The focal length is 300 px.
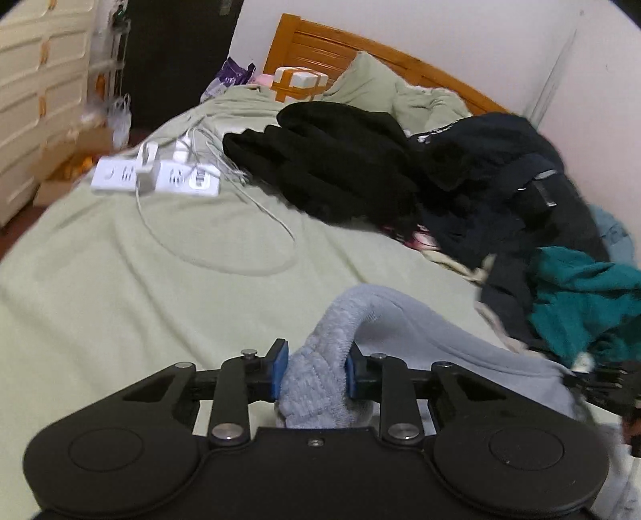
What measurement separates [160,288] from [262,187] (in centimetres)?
29.3

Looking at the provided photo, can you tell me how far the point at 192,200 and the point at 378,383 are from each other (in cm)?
41.2

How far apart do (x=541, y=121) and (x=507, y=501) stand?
199.0cm

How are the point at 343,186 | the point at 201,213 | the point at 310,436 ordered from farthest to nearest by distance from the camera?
the point at 343,186 → the point at 201,213 → the point at 310,436

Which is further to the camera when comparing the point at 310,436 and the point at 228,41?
the point at 228,41

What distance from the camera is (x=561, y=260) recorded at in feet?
1.43

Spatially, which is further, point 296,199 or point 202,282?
point 296,199

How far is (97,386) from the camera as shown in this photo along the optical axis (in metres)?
0.20

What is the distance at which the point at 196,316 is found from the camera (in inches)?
11.48

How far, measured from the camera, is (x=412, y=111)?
3.800 ft

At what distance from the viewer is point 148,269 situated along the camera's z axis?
0.31 metres

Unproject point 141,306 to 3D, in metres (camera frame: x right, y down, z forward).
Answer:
(-0.182, 0.029, 0.274)

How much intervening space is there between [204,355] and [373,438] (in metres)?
0.24

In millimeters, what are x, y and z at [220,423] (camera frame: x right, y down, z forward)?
(-23, 35, 64)

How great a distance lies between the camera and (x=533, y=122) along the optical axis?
1230mm

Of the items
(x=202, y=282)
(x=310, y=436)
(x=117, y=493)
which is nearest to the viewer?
(x=117, y=493)

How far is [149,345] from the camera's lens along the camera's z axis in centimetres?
25.0

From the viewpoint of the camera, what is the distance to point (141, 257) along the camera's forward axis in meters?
0.32

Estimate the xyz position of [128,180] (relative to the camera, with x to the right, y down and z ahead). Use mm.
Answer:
(-299, -158, 391)

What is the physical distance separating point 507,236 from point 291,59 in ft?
4.39

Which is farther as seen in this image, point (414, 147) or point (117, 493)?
point (414, 147)

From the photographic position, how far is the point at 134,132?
1.48 metres

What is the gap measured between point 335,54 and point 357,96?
31.2 cm
